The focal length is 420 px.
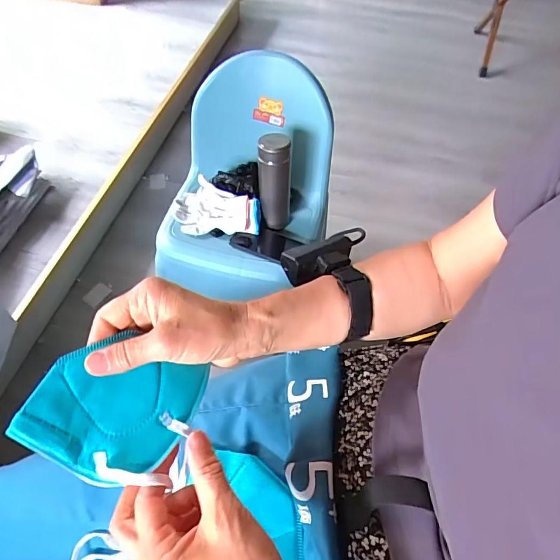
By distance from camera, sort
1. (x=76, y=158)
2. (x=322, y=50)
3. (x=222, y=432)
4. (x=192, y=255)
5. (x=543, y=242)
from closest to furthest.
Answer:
(x=543, y=242) < (x=222, y=432) < (x=192, y=255) < (x=76, y=158) < (x=322, y=50)

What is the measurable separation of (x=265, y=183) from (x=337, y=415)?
52.7 cm

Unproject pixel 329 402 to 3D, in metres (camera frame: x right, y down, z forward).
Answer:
(0.049, 0.122, 0.415)

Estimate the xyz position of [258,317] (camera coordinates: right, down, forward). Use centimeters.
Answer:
(-1.7, 3.0, 33.3)

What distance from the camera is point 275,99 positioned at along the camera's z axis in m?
0.846

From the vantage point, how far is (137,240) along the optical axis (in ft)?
4.026

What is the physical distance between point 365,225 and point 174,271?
2.335 ft

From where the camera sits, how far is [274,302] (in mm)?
343

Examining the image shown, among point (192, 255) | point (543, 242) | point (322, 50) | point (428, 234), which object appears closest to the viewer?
point (543, 242)

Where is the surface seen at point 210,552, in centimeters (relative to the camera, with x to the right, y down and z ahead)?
(-4.3, 16.7, 25.2)

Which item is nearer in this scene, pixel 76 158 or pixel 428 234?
pixel 76 158

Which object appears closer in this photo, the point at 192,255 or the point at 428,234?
the point at 192,255

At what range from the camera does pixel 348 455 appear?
0.360 m

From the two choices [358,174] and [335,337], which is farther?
[358,174]

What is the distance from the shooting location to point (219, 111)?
3.108ft

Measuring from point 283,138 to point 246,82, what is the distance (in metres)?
0.176

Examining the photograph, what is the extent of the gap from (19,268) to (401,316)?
92.3cm

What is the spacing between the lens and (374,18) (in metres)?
2.124

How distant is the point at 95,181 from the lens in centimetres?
122.5

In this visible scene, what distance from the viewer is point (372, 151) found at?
1503 millimetres

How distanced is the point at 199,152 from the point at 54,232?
1.354ft

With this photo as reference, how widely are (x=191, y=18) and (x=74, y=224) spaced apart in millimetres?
1114

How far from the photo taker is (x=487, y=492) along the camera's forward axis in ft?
0.714
